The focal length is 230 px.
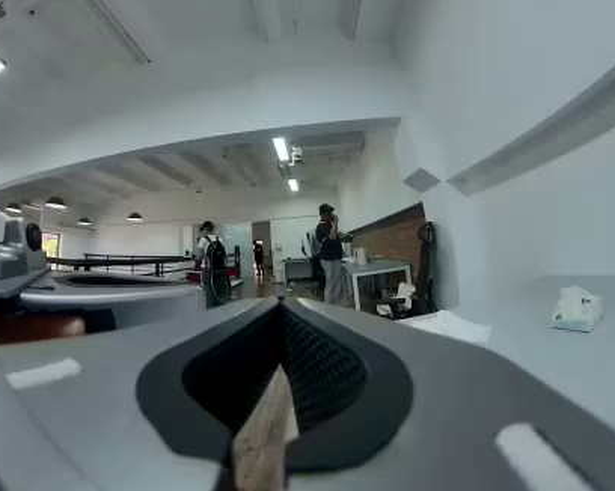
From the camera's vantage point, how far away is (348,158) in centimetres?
523.0

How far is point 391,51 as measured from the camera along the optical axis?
1.775 m

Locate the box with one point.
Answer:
(575, 309)

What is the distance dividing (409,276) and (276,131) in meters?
2.507

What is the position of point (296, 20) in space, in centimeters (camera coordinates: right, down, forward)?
(-7.2, -229.2, 162.5)

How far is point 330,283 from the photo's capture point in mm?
3438

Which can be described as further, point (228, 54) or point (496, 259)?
point (228, 54)

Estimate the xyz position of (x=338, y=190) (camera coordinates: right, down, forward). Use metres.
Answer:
(0.802, -1.378, 5.678)

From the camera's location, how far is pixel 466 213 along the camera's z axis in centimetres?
165.6

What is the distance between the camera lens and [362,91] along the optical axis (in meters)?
1.793

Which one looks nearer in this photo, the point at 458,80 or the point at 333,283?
the point at 458,80

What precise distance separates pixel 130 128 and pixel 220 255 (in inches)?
84.27

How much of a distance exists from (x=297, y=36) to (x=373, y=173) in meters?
2.557

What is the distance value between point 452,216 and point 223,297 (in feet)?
10.437

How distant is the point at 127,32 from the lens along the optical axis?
1.278m

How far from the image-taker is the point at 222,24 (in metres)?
1.549

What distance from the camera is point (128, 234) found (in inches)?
210.06

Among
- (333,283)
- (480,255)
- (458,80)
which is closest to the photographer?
(458,80)
